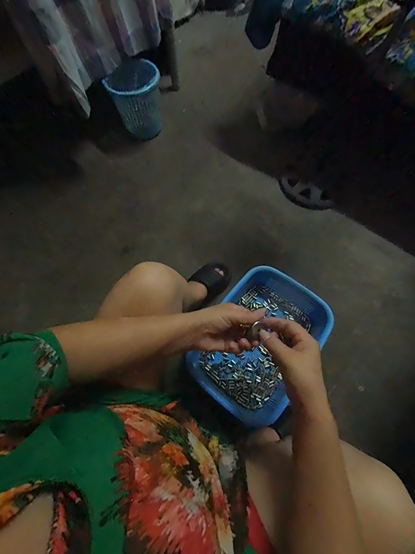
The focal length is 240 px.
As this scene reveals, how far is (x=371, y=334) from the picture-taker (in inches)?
31.49

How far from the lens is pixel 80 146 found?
0.940 m

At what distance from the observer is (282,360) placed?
1.124 feet

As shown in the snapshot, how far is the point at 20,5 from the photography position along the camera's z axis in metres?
0.583

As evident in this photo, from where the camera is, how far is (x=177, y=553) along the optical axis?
20.6 centimetres

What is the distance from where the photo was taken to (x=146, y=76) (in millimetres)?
1039

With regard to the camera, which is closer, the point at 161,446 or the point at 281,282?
the point at 161,446

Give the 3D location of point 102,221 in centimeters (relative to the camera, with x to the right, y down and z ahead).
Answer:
(-45.0, -23.7, 102.9)

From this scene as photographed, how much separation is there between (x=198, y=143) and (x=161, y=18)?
467 mm

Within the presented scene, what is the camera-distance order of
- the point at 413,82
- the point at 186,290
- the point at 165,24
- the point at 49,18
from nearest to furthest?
the point at 186,290
the point at 49,18
the point at 413,82
the point at 165,24

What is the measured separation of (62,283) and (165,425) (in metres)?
0.876

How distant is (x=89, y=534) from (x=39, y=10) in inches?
41.16

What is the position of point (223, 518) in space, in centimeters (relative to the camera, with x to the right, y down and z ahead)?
(2.2, 33.7, 33.7)

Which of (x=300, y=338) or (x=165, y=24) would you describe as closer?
(x=300, y=338)

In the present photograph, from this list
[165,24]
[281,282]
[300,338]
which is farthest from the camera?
[165,24]

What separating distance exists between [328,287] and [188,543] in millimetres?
869

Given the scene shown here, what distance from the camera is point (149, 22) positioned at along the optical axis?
94.0cm

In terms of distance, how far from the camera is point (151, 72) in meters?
1.035

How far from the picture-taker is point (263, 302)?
0.580 meters

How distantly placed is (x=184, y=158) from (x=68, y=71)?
1.788ft

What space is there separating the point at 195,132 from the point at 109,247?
72.5 cm

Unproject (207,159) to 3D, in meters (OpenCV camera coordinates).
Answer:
(0.001, -0.591, 1.216)

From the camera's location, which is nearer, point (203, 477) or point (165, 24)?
point (203, 477)
